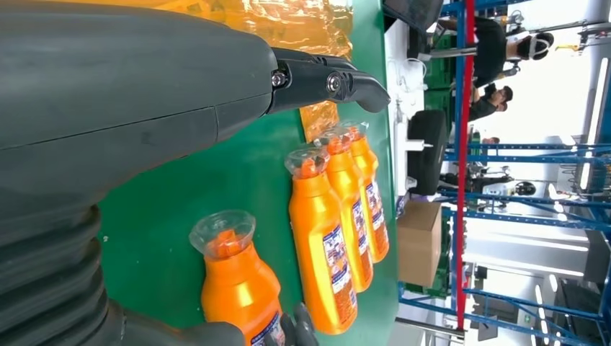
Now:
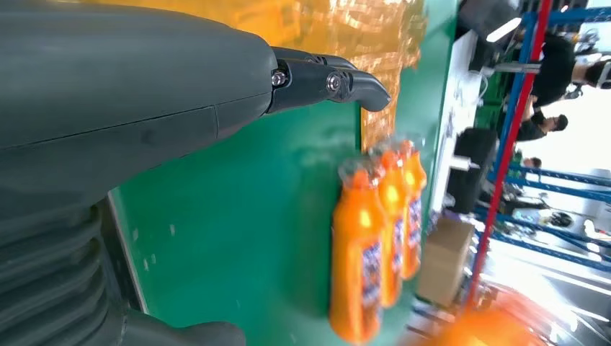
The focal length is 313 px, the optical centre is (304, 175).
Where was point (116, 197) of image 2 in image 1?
hidden
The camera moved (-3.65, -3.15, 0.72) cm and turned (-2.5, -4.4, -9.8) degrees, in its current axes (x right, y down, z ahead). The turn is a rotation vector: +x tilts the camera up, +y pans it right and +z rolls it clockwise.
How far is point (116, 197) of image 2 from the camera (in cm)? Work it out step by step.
Match in image 1: hidden, so can't triangulate
Depth ~ 21.5 cm
